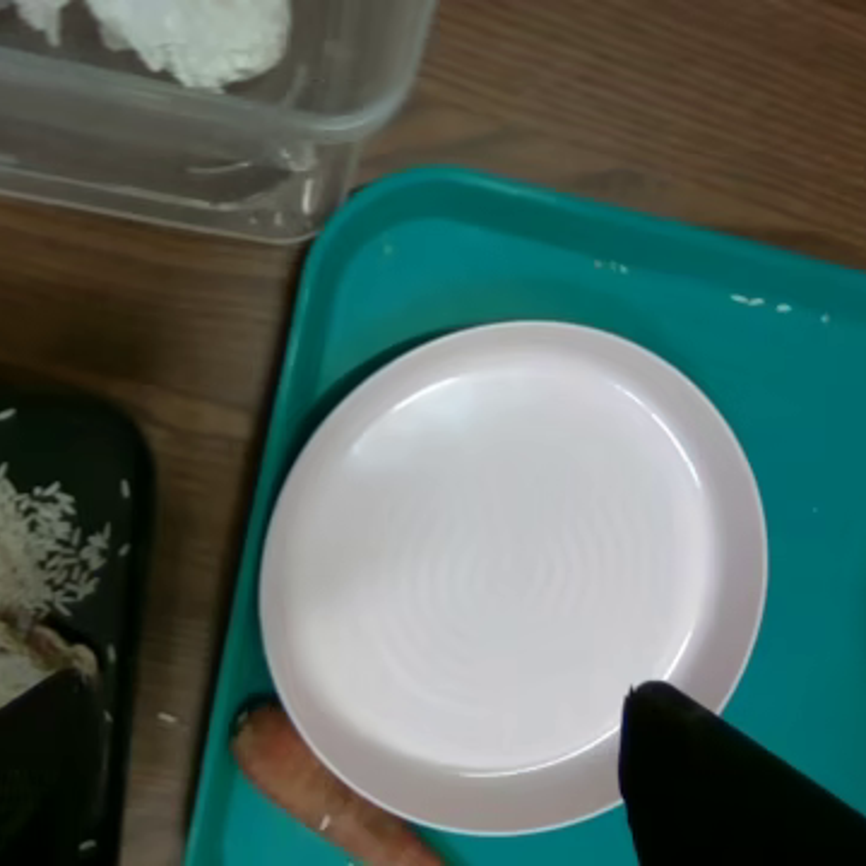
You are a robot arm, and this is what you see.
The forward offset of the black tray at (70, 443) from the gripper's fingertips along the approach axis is 16.5 centimetres.
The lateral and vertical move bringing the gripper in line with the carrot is 2.7 centimetres left and 14.9 centimetres down.
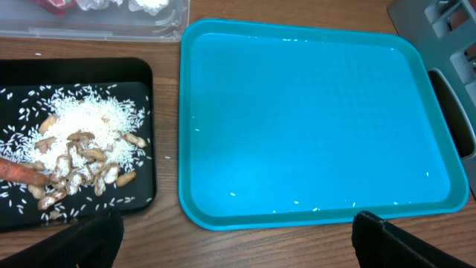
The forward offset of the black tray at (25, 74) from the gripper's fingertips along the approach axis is 21.5 centimetres.
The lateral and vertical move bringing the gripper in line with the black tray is 25.4 centimetres left and 1.2 centimetres up.
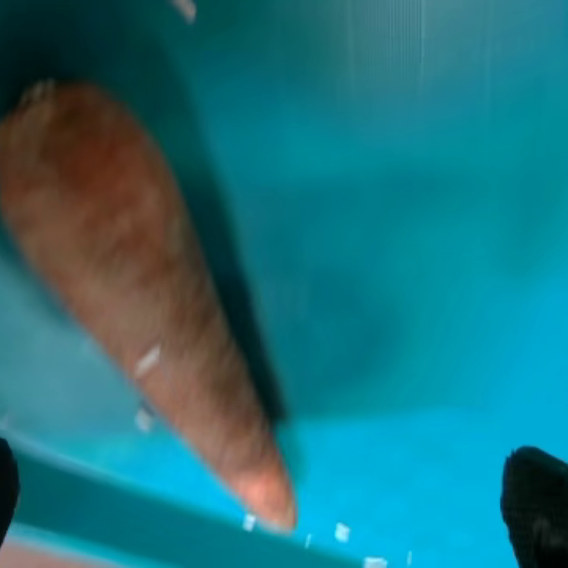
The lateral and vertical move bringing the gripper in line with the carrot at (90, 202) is 2.4 centimetres left and 5.0 centimetres up.
